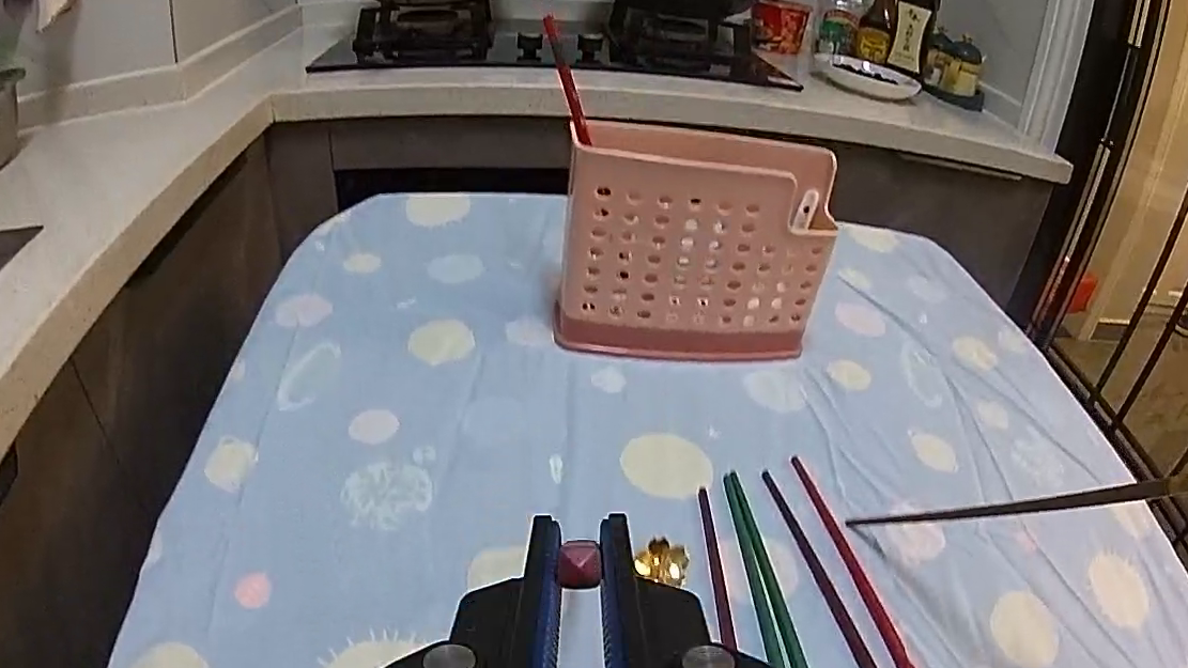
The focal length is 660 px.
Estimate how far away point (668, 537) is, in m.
0.335
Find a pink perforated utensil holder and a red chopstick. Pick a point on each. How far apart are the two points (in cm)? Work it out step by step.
Pink perforated utensil holder: at (698, 239), depth ≈ 40.3 cm
Red chopstick: at (859, 577), depth ≈ 31.5 cm
Offset across the image ≈ 20.5 cm
Depth offset = 40.3 − 31.5 = 8.8 cm
Distance = √(offset across the image² + depth offset²) = √(20.5² + 8.8²) = 22.3 cm
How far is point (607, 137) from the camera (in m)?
0.416
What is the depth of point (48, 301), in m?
0.354
